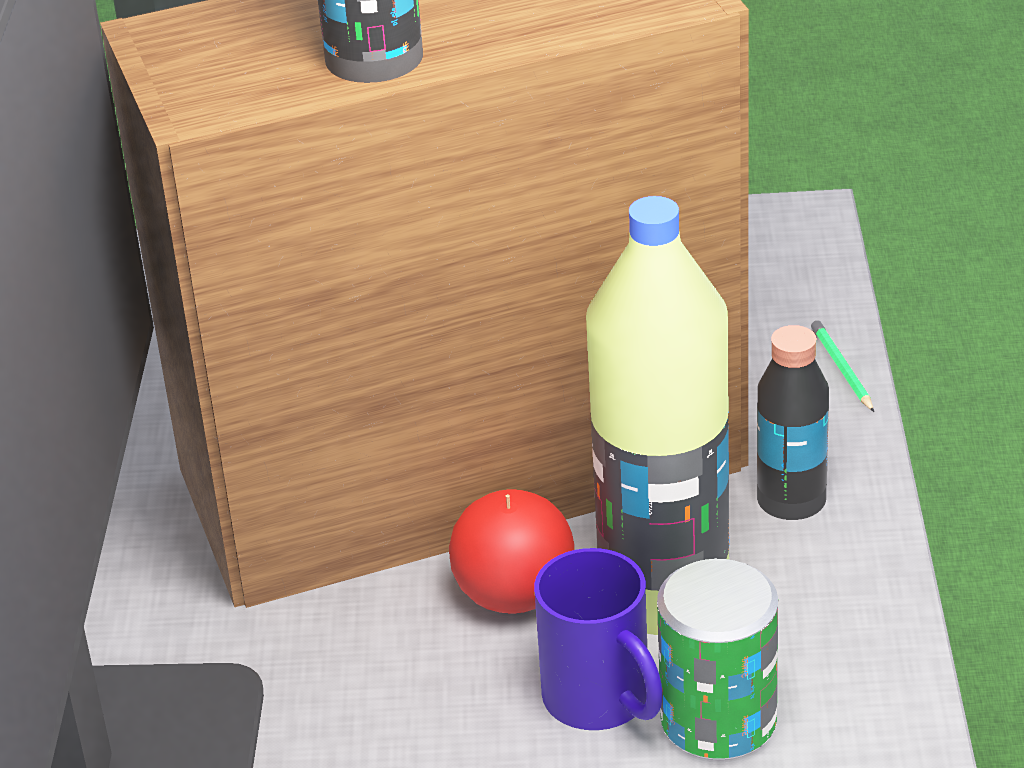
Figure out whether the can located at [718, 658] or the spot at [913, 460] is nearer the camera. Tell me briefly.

The can located at [718, 658] is closest.

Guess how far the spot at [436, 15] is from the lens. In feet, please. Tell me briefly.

Close to 5.3 feet.

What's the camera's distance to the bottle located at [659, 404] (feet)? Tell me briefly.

Its depth is about 5.2 feet.

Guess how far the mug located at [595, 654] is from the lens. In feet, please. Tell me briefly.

Looks like 5.2 feet.

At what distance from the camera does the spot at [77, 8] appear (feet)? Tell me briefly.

Depth: 5.0 feet.

